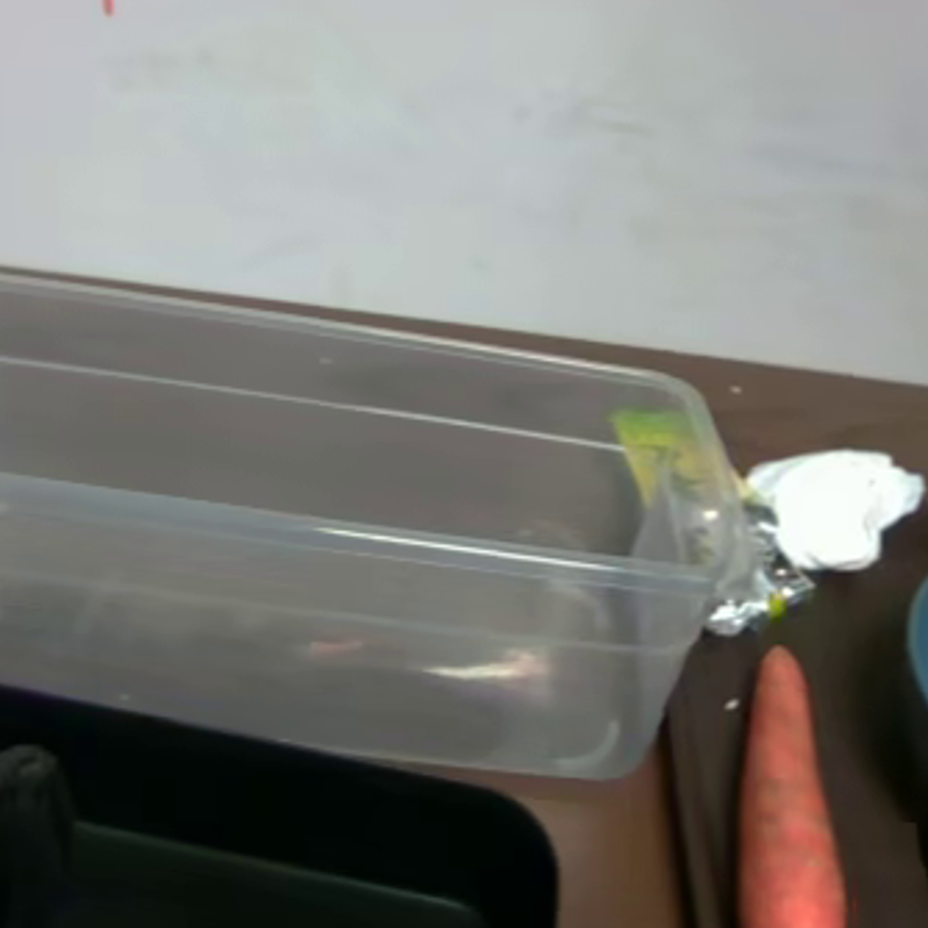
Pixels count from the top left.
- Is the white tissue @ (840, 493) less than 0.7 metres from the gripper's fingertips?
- Yes.
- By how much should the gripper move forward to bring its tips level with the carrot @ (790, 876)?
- To be level with the carrot @ (790, 876), the gripper must still advance 4.2 inches.
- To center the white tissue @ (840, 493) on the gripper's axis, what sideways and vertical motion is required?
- To line the gripper up with the white tissue @ (840, 493) in its own frame, it should move 6.5 inches right and 5.1 inches down.
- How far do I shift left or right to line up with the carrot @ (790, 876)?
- The lateral move that lines the hand up with the carrot @ (790, 876) is 3.2 inches right.
